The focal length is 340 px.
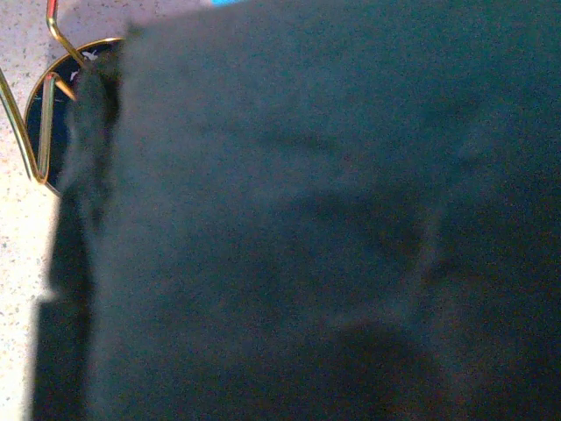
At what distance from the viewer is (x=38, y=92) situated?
0.283 metres

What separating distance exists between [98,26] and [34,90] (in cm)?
8.6

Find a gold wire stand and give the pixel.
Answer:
(35,149)

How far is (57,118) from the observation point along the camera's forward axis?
0.277m

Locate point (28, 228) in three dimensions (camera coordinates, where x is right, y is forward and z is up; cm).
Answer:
(-21.2, 28.4, -1.6)

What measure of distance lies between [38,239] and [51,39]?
0.183m

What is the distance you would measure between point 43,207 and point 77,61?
126 mm

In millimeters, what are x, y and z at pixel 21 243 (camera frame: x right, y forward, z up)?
(-217, 282, -28)

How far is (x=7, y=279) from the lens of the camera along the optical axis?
277mm

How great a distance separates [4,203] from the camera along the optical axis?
0.937 feet

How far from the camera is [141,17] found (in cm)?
32.0

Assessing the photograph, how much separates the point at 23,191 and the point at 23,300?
0.298 feet

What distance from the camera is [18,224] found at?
11.19 inches

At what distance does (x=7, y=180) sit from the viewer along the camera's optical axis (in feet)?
0.946

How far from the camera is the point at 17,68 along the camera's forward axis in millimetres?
303

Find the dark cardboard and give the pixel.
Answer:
[307,220]

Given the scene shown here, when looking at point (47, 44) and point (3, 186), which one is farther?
point (47, 44)
